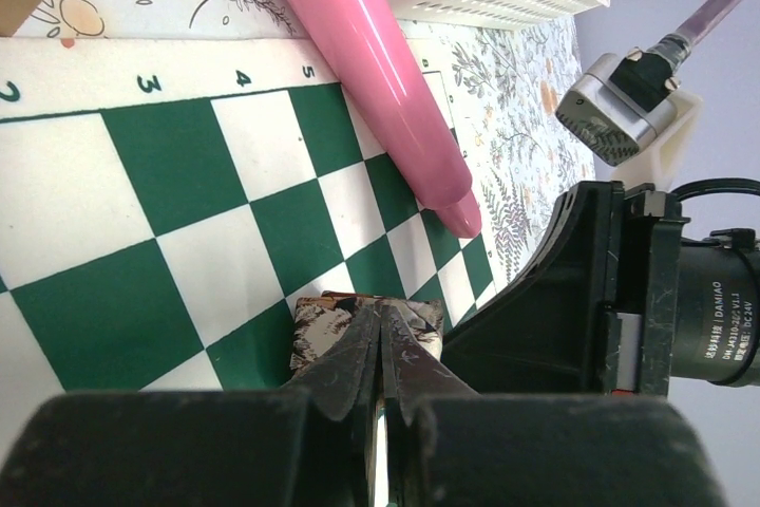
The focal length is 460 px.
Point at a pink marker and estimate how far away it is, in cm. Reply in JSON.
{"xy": [352, 26], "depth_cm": 17.8}
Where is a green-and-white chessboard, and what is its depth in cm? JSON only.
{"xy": [174, 192], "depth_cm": 13.8}
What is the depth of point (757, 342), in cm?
16.6
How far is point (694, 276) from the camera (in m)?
0.173
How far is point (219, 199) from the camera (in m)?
0.150
